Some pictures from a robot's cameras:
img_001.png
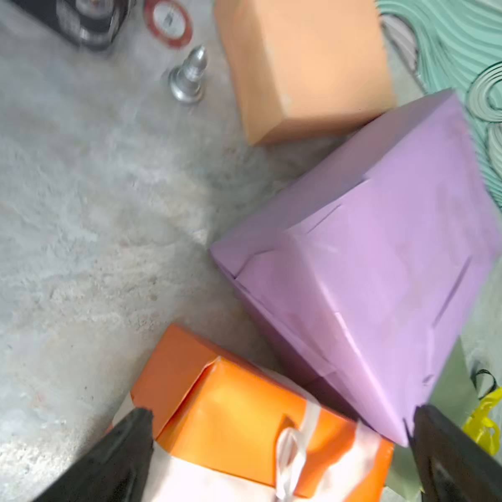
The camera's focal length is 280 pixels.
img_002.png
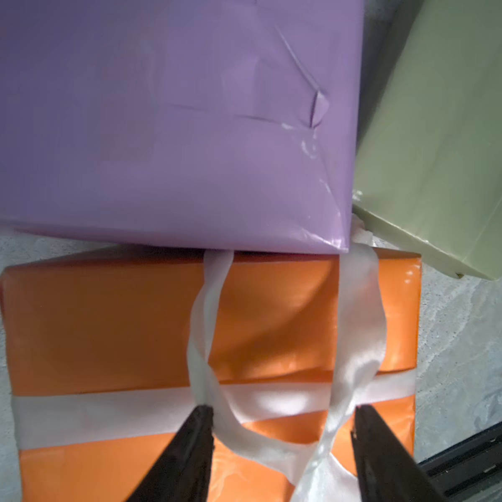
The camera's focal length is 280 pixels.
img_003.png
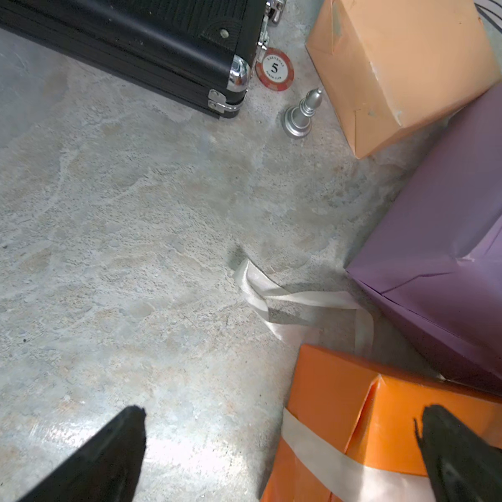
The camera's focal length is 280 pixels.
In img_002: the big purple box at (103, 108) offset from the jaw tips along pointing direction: 3.3 centimetres
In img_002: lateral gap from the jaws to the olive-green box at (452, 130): 11.3 centimetres to the right
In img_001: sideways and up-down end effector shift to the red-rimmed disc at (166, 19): 10.1 centimetres to the left; 15.0 centimetres up
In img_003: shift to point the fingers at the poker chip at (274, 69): 0.7 centimetres to the left; 11.6 centimetres up
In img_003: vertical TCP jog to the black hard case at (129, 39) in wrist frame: 12.4 centimetres up
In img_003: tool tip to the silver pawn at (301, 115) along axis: 21.7 centimetres
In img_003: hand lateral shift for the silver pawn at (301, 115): 1.8 centimetres to the right
